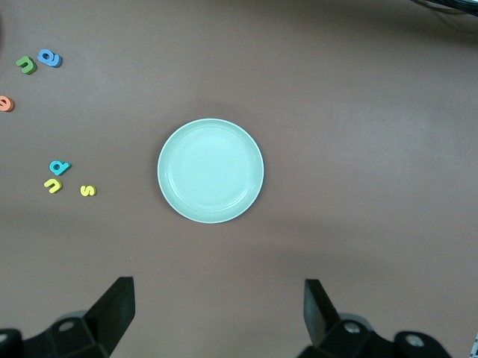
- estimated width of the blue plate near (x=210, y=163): 7.8 in
